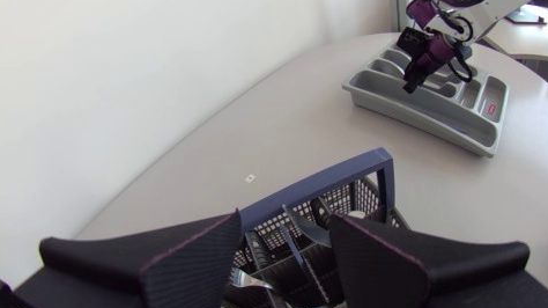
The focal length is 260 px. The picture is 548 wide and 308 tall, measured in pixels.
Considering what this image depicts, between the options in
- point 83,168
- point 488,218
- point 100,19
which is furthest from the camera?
point 83,168

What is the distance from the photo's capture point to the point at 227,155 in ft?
1.909

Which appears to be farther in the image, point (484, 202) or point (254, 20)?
point (254, 20)

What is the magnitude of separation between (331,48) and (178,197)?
664 mm

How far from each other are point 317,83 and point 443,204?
0.455m

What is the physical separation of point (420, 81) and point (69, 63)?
0.733 m

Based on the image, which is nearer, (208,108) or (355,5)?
(208,108)

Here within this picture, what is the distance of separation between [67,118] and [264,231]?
501 mm

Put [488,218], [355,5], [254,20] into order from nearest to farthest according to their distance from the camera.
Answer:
[488,218], [254,20], [355,5]

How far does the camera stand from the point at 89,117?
0.494 m

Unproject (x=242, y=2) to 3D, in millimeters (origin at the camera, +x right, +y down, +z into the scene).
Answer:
(-91, -416, 636)

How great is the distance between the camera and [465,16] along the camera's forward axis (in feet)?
0.989

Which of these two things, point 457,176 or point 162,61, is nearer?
point 457,176

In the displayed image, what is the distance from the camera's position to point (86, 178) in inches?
20.95

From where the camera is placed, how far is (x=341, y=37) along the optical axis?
96.2 centimetres

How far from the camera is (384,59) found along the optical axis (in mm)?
582

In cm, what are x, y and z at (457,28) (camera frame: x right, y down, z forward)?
(29.4, -20.2, 31.1)

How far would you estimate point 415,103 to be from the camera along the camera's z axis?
0.511m

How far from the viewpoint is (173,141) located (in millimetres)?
678

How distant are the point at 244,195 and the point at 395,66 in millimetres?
464

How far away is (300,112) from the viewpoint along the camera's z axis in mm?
618

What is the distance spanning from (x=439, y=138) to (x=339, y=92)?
0.280m

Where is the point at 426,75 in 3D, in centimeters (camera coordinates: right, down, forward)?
(30.1, -15.5, 44.2)
